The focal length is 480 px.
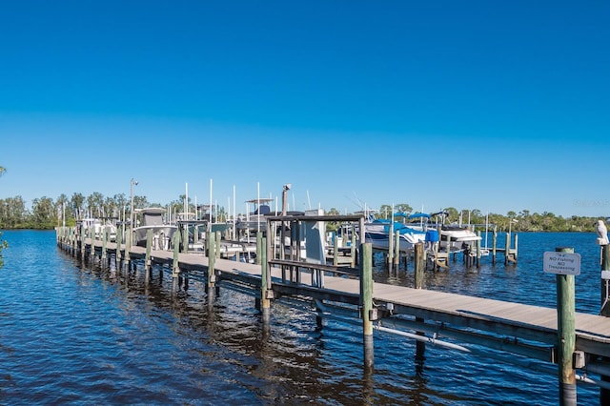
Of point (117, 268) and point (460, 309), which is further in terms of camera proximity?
point (117, 268)

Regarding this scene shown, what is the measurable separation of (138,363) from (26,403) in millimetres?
2751

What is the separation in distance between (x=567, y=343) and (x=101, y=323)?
14.1m

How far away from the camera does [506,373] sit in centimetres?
1123

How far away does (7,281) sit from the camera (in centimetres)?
2678

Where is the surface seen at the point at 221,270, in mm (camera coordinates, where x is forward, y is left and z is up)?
(17297, 3011, -2426)

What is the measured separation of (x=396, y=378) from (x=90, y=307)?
1346 centimetres

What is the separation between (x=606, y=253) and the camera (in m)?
8.98

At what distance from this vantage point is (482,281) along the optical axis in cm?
2795

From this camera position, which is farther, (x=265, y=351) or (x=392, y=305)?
(x=265, y=351)

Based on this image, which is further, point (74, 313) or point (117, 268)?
point (117, 268)

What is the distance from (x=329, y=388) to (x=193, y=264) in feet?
36.2

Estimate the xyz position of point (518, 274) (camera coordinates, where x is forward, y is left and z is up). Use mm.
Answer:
(31688, -14155, -4760)

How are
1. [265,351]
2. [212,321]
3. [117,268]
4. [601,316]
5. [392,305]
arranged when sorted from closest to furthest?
[601,316] → [392,305] → [265,351] → [212,321] → [117,268]

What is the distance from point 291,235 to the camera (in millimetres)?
12625

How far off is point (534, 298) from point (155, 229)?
78.9ft

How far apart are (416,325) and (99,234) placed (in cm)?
3929

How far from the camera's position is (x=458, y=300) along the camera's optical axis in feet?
33.5

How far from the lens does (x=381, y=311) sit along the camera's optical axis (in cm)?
1018

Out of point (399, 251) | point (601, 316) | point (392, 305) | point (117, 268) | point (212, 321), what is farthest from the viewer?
point (399, 251)

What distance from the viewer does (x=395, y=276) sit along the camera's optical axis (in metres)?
30.0

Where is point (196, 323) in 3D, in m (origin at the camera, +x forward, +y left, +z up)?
(15.73, 3.55, -3.96)

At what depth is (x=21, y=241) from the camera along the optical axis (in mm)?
74188
